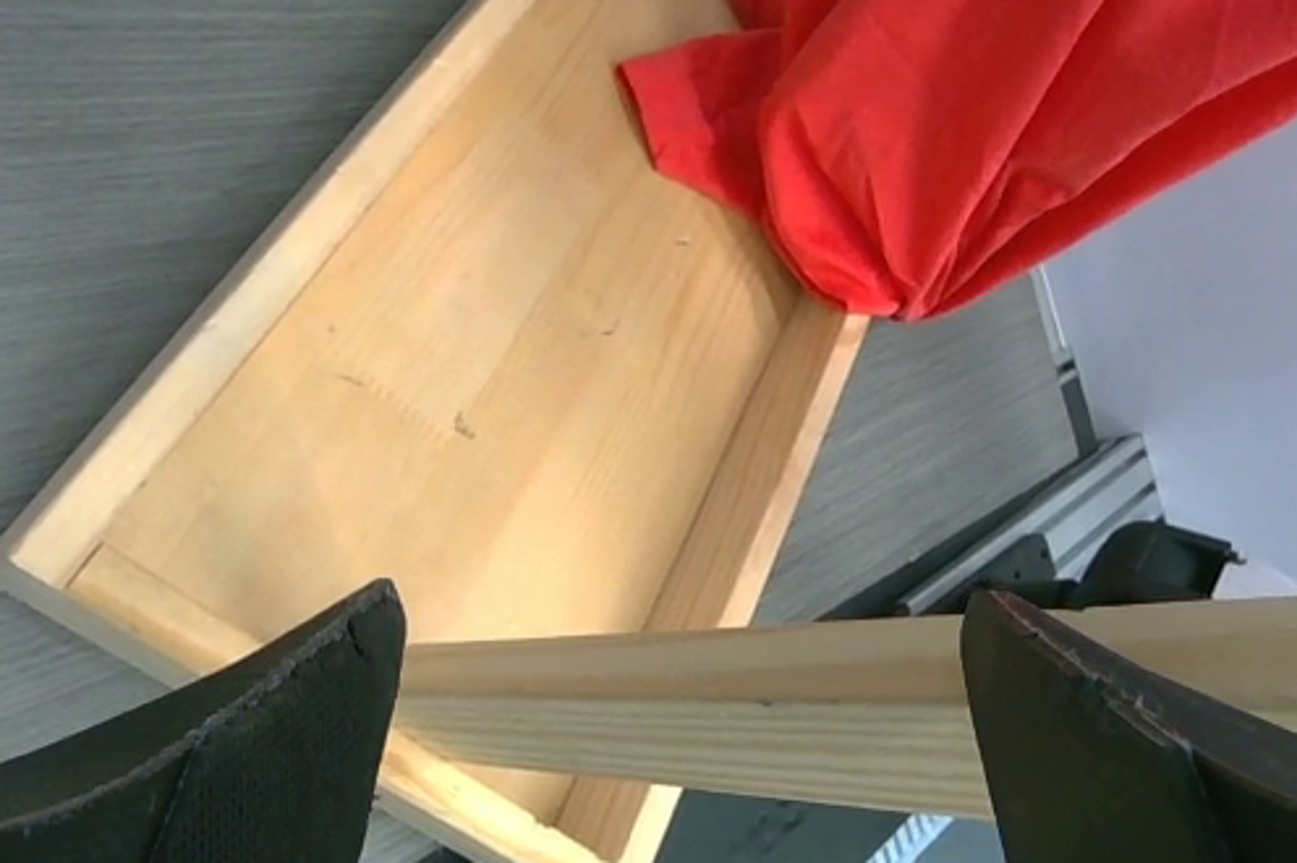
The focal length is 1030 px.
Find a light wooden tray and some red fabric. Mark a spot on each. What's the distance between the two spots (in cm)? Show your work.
Light wooden tray: at (508, 377), depth ≈ 42.6 cm
Red fabric: at (1018, 32), depth ≈ 41.3 cm
Gap across the image ≈ 25.0 cm
Depth gap = 42.6 - 41.3 = 1.3 cm
Distance = √(gap across the image² + depth gap²) = √(25.0² + 1.3²) = 25.0 cm
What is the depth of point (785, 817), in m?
0.505
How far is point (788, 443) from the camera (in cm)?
48.6
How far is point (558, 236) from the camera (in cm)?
45.5
